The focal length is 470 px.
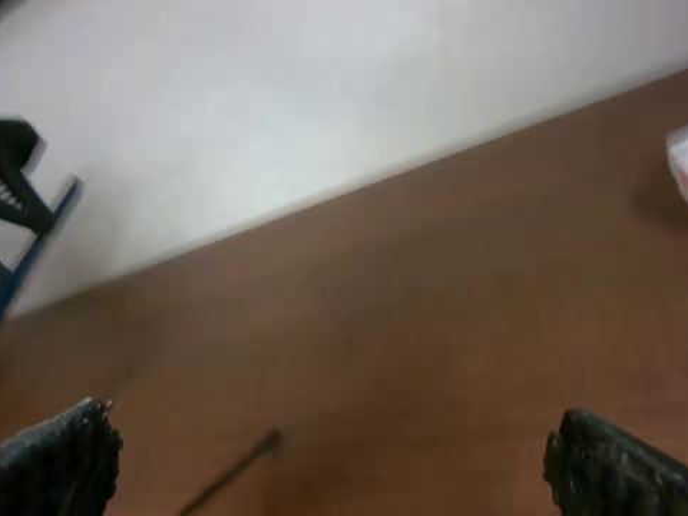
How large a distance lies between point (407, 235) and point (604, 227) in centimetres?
18.0

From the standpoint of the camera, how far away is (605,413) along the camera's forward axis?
24.9 centimetres

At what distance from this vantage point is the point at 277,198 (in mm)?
667

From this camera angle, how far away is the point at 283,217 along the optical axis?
26.29 inches

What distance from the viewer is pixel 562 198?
41.4 cm

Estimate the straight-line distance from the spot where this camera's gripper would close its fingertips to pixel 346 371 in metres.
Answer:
0.272

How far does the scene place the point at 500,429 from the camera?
26.9 cm

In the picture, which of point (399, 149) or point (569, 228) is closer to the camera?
point (569, 228)

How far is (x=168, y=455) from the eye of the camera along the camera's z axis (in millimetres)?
377

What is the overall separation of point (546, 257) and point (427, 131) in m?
0.271

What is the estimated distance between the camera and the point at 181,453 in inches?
14.63

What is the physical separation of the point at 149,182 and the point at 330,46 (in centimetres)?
33.6

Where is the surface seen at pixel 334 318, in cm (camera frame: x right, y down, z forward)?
(-0.9, 5.5, 42.3)

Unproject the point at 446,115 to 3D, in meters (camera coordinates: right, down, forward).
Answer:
(0.124, -0.172, 0.562)

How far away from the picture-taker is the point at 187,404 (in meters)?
0.419

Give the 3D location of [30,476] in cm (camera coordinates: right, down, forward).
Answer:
(-4.8, 3.3, 6.9)

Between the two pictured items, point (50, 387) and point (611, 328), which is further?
point (50, 387)

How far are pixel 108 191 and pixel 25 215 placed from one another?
0.441 meters

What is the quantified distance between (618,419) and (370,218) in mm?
345

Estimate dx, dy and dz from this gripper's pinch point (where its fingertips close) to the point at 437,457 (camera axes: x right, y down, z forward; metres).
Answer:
(0.056, 0.082, 0.177)

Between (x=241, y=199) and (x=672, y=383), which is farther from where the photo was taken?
(x=241, y=199)

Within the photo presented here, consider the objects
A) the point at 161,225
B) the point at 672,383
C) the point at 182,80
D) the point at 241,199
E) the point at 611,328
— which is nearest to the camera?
the point at 672,383

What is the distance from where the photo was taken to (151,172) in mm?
671

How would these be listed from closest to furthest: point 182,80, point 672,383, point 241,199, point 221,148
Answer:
point 672,383, point 182,80, point 221,148, point 241,199

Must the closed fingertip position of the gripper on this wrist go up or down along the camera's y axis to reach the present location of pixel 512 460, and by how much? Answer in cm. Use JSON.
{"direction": "down", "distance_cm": 7.5}

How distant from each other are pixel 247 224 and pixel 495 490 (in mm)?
536

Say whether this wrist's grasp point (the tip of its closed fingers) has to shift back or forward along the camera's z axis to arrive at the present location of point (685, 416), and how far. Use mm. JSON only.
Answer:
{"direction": "forward", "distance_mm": 137}
